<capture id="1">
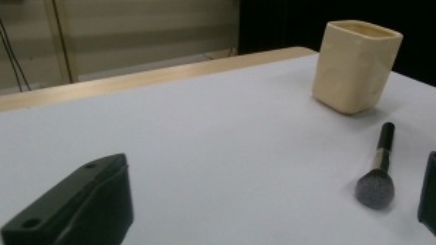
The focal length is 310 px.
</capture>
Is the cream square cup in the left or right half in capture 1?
right
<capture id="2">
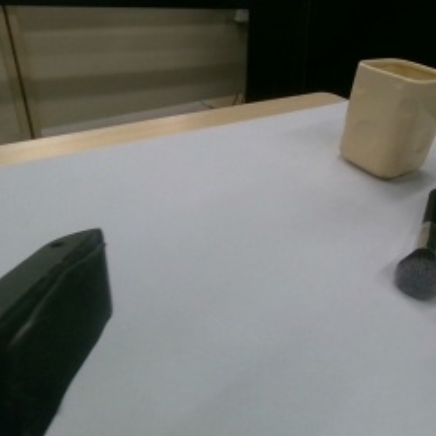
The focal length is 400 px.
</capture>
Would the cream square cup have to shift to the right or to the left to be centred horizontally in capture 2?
left
